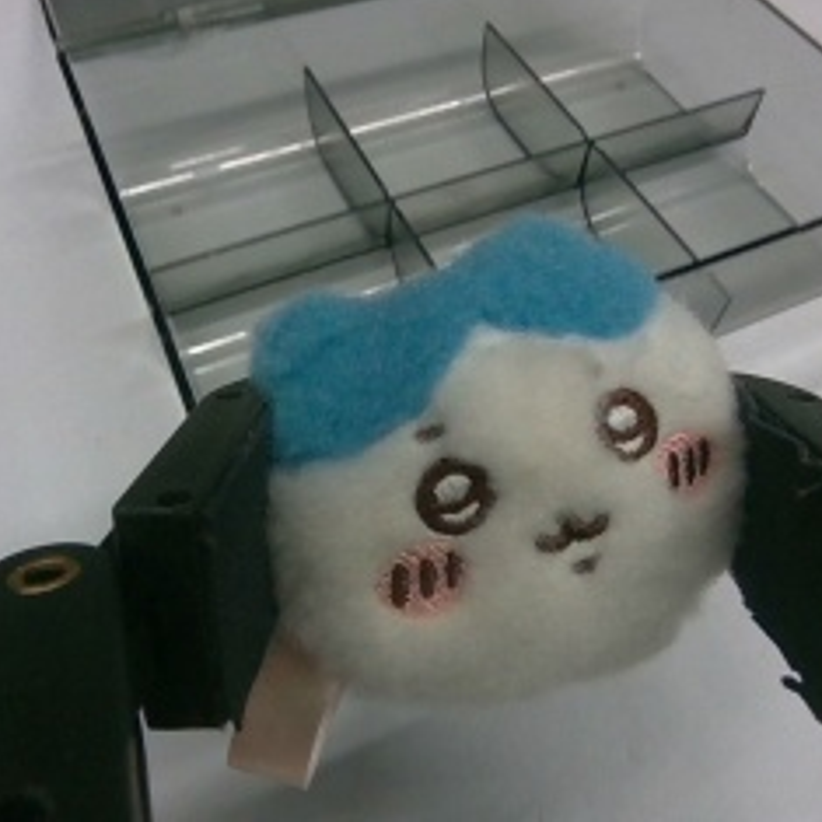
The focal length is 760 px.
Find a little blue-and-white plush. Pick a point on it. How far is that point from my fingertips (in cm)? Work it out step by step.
Where the fingertips would meet: pixel (498, 453), depth ≈ 11.4 cm
Little blue-and-white plush: pixel (508, 477), depth ≈ 7.4 cm
Forward = object depth - fingertip depth = 7.4 - 11.4 = -4.0 cm
Right of the fingertips ≈ -0.2 cm
Down from the fingertips ≈ 0.0 cm
Total distance = √(forward² + right² + down²) = √((-4.0)² + (-0.2)² + 0.0²) = 4.0 cm
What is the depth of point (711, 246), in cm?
21.8
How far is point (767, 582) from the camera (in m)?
0.08
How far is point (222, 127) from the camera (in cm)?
22.3
